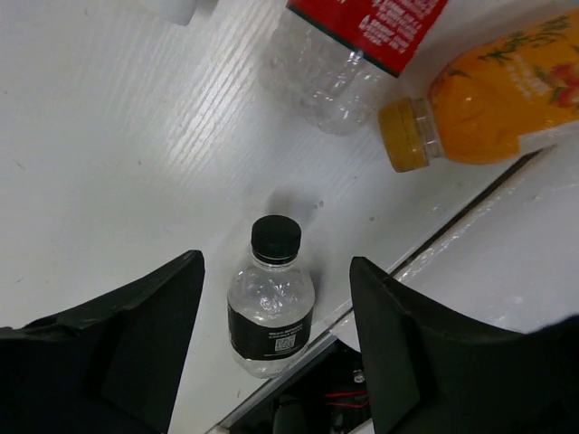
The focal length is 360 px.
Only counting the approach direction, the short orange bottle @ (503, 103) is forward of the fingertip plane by 2.4 inches.
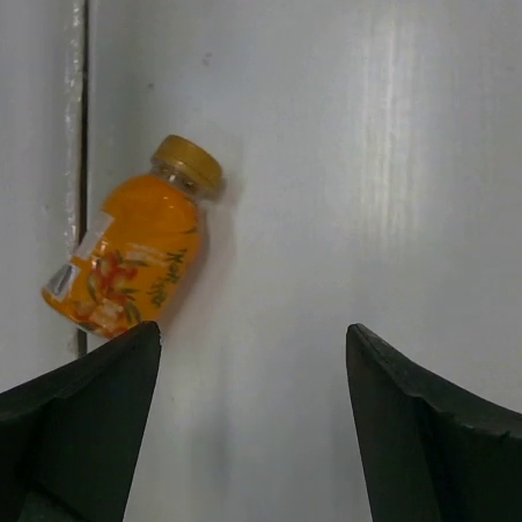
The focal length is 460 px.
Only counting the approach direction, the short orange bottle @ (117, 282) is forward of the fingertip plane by 2.7 inches.
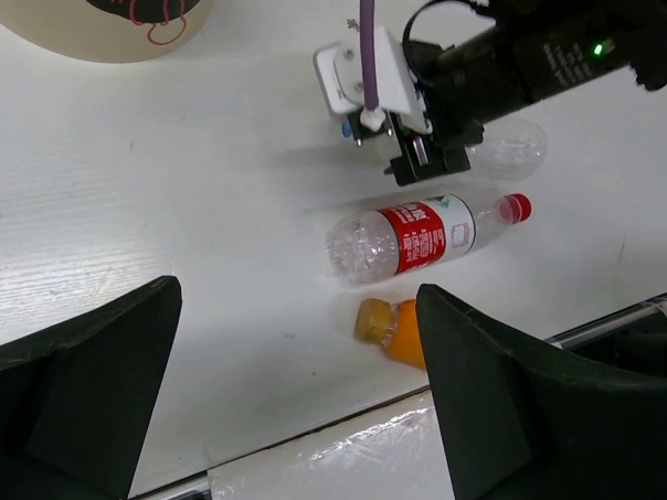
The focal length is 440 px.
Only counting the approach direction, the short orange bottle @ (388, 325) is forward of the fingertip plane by 4.0 inches.
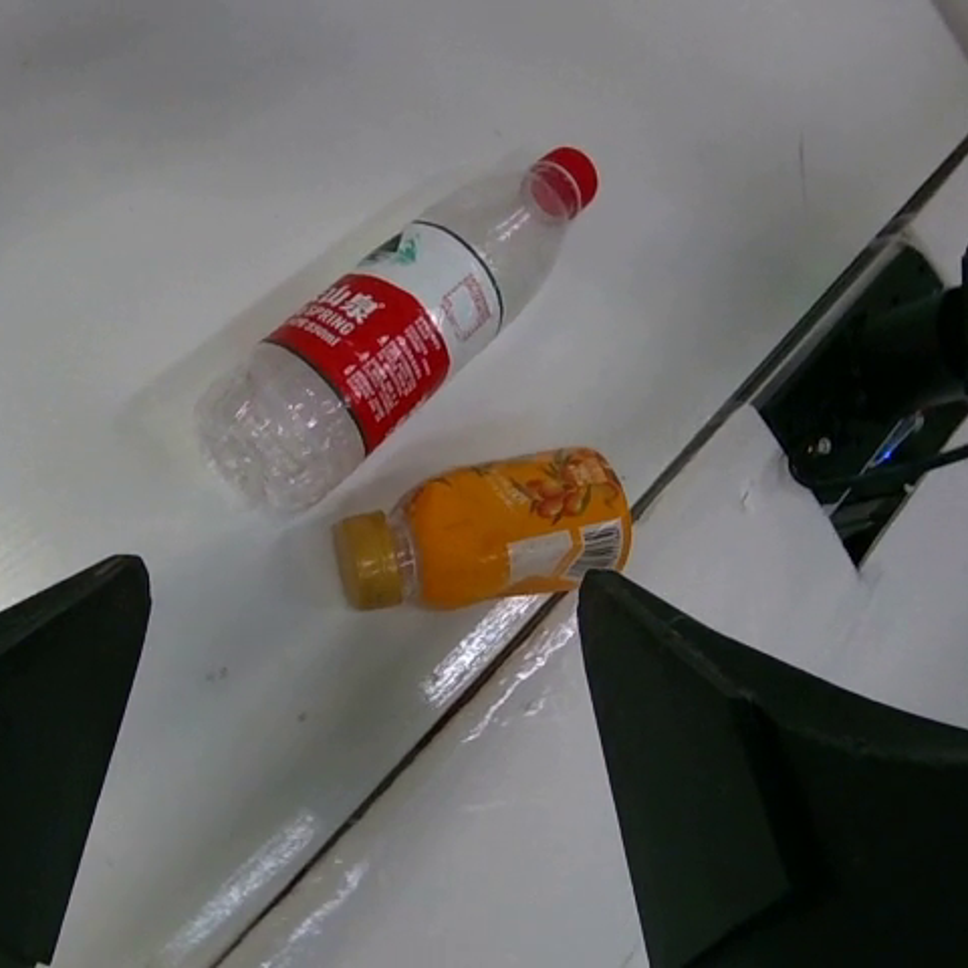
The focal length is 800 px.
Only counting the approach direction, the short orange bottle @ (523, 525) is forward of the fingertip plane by 4.2 inches.
